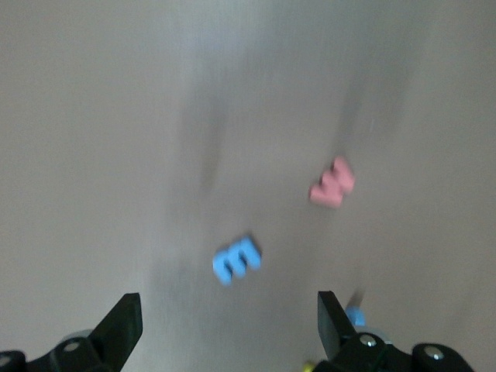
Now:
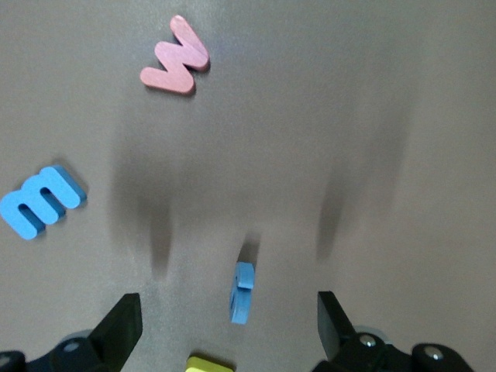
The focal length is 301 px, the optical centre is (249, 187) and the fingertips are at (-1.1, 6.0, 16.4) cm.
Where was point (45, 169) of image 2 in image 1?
[244, 242]
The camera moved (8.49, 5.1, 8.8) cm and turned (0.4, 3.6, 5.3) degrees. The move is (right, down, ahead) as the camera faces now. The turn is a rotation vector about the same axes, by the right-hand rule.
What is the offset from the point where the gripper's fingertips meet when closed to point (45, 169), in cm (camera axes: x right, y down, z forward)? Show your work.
In image 1: (244, 242)
Lens distortion: small
Without the rotation = (244, 242) rotated by (-0.4, -3.6, -5.3) degrees = (230, 245)
Parallax in x = 230 - 45 = 185 px
Pixels from centre = 230 - 249 = -19 px
Depth = (focal length · move right - pixels from centre · move ahead) / parallax = (301 · 8.49 - (-19) · 8.8) / 185 = (2555.49 - (-167.2)) / 185 = 2722.69 / 185 = 14.7 cm
Right of the camera ≈ -10.1 cm
Down from the camera ≈ -0.9 cm
Offset = (right, down, depth) - fingertips = (-10.1, -0.9, 14.7) - (-1.1, 6.0, 16.4) = (-9.0, -6.9, -1.7) cm
Is that point where the fingertips would close? no
